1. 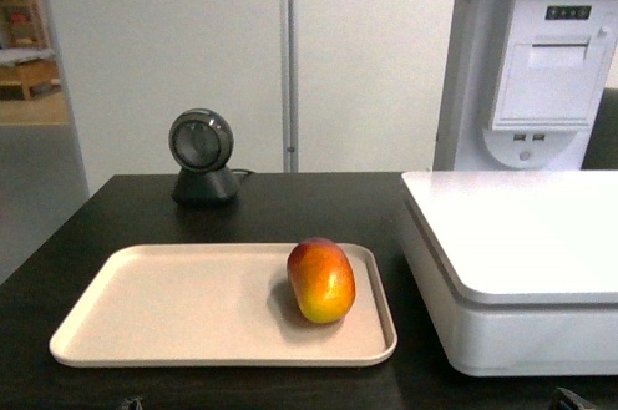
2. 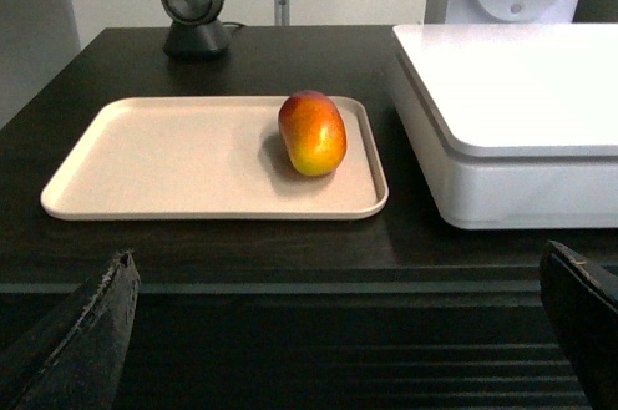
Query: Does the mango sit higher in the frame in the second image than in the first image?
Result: Yes
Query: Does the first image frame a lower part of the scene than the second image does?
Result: No
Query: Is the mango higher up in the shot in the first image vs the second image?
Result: No
